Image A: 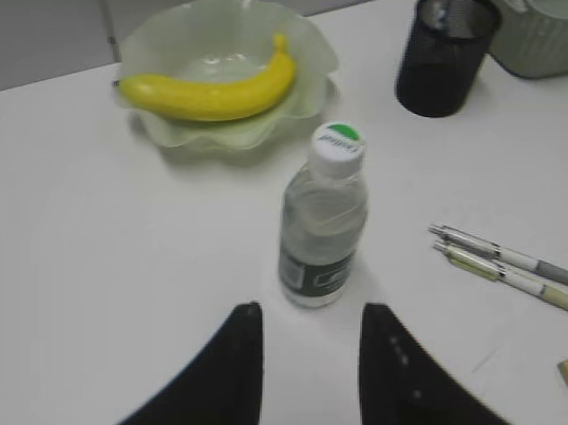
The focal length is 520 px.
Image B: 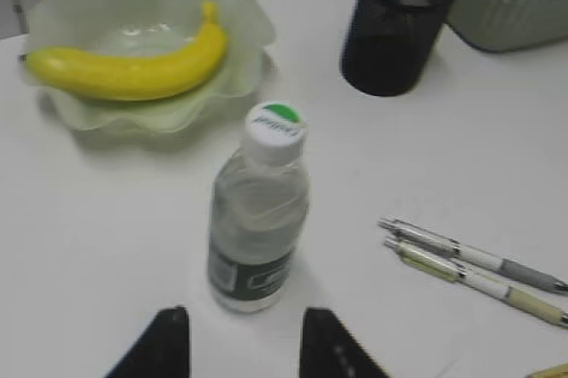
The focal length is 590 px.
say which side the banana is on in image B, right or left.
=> left
